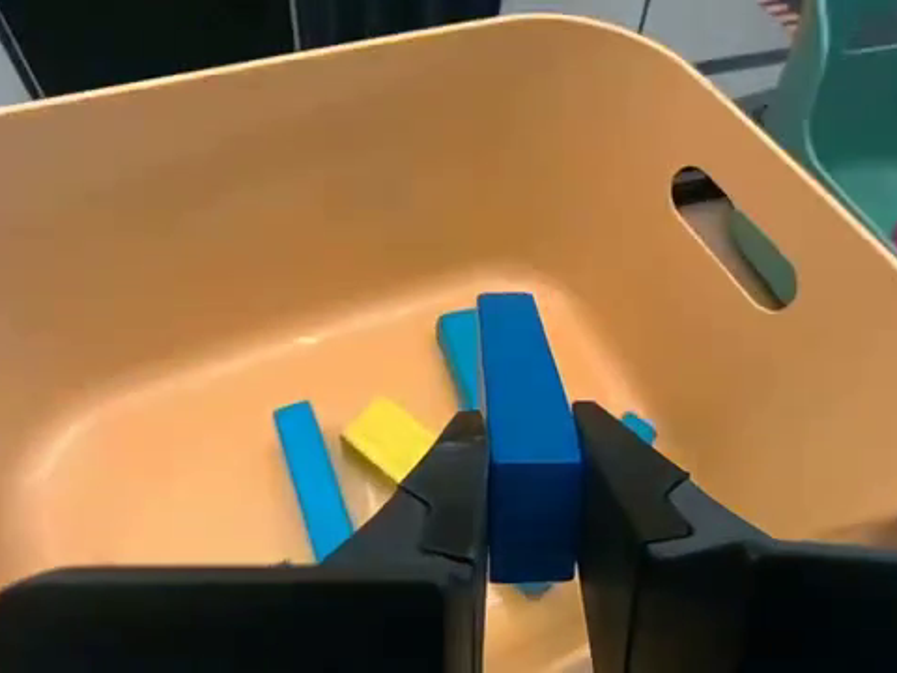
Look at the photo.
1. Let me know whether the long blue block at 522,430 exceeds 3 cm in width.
No.
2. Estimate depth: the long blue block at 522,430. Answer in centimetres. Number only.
9.3
